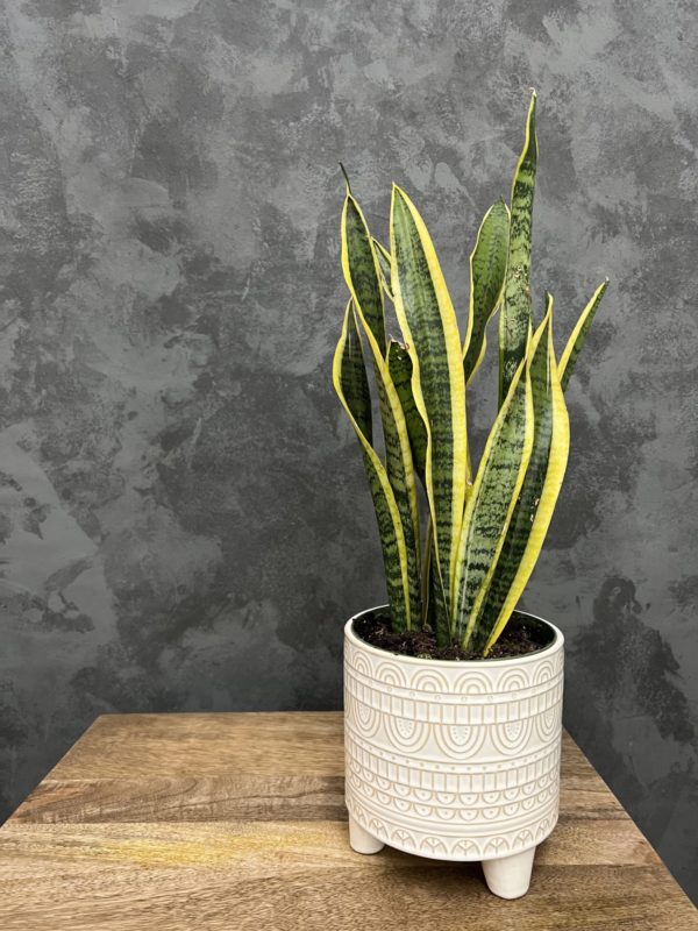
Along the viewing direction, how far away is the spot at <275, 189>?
roughly 1114 mm

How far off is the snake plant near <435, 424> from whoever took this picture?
roughly 826 mm

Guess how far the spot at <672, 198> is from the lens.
roughly 1123 mm

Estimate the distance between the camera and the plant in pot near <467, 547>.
roughly 828 mm

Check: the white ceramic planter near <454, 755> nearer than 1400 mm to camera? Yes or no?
yes

